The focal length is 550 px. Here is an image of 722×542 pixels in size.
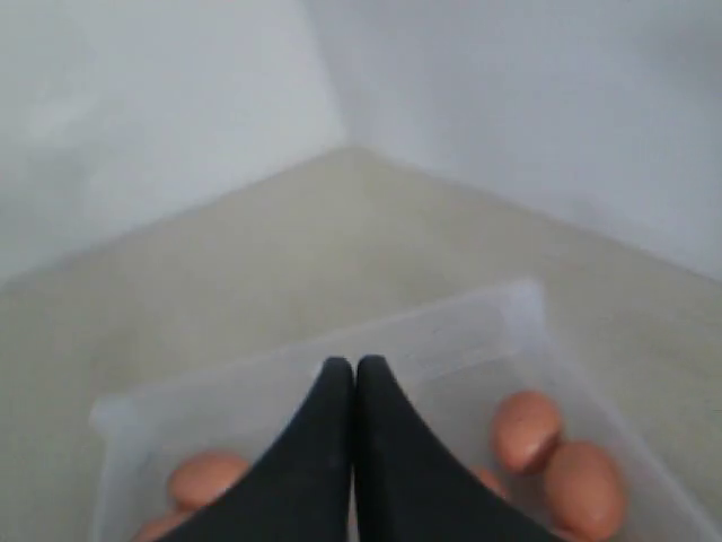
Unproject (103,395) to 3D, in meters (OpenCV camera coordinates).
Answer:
(-0.251, 0.145, 0.551)

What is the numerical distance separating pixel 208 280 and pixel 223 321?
0.361ft

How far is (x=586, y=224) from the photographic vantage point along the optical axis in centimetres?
57.3

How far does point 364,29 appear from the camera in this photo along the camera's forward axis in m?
0.729

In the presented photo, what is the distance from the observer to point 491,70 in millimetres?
574

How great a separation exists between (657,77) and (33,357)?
2.265ft

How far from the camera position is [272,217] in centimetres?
84.3

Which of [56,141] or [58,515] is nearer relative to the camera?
[58,515]

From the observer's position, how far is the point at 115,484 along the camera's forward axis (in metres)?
0.398

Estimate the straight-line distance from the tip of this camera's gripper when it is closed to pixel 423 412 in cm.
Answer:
33.5

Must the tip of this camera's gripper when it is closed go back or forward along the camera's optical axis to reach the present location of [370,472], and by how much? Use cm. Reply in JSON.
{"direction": "back", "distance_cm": 3.7}

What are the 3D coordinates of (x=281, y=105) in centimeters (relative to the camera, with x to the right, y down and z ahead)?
(-12.7, -23.3, 91.3)

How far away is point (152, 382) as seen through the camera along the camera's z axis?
55.4cm

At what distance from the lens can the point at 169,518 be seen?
0.346m

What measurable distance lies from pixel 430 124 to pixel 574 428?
437mm

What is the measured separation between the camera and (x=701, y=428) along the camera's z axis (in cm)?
37.3

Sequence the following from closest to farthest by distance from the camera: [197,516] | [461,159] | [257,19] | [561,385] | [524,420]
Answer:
1. [197,516]
2. [524,420]
3. [561,385]
4. [461,159]
5. [257,19]

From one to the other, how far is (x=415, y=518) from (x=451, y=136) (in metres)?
0.656

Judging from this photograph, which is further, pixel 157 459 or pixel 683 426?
pixel 157 459

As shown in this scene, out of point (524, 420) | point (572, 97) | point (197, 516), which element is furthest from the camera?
point (572, 97)

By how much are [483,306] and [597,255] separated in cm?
19.4

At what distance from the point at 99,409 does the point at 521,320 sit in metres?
0.330

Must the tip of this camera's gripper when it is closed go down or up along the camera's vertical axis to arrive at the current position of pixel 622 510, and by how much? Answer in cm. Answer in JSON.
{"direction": "down", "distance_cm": 11.4}

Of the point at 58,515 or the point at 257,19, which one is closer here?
the point at 58,515

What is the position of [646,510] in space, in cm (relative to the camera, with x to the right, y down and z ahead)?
(17.1, 15.6, 33.3)

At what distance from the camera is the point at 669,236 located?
1.627 ft

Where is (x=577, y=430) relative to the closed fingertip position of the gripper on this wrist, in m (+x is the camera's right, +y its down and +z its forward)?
(0.151, 0.095, 0.268)
